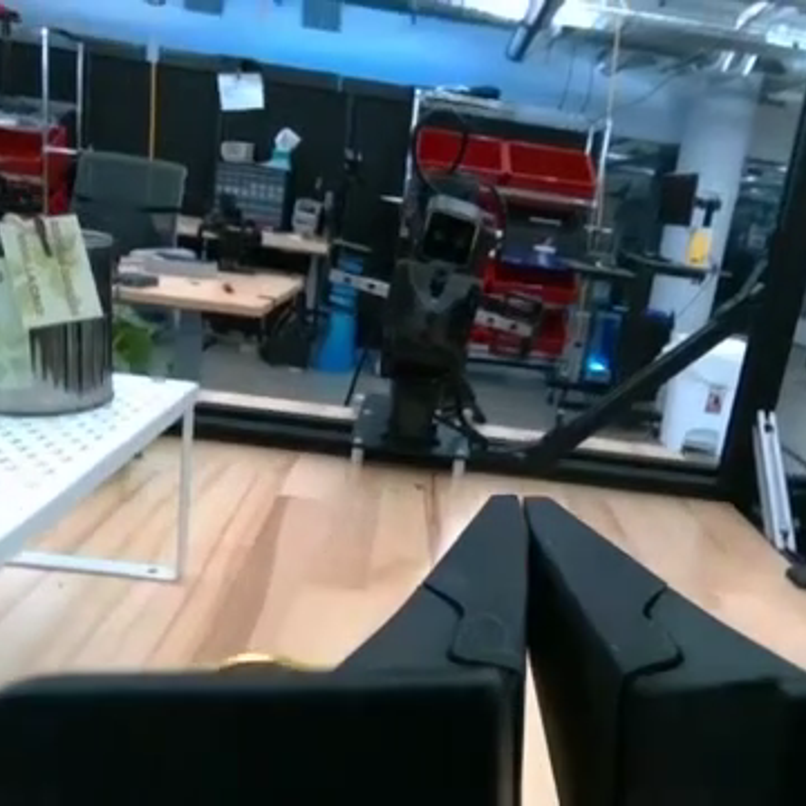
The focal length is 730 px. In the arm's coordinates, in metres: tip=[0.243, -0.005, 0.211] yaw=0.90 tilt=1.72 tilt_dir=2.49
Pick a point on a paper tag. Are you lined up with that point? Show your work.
Paper tag: at (52, 276)
Going straight down, the gripper lands: below the image
Offset right in the image ≈ -0.209 m
Offset up in the image ≈ 0.249 m
Image right, in the arm's axes = (cos(yaw), sin(yaw)) = (cos(0.90), sin(0.90)) = (0.622, 0.783)
Image up, in the arm's axes = (-sin(yaw), cos(yaw)) = (-0.783, 0.622)
Move = offset right × image right + offset up × image up = -0.209 × (0.622, 0.783) + 0.249 × (-0.783, 0.622) = (-0.325, -0.009) m
Target = tip + move = (0.243, -0.005) + (-0.325, -0.009) = (-0.082, -0.014) m
Distance to move = √((-0.325)² + (-0.009)²) = 0.325 m
Lined up (within 0.02 m)? 0.325 ≥ 0.02, so no
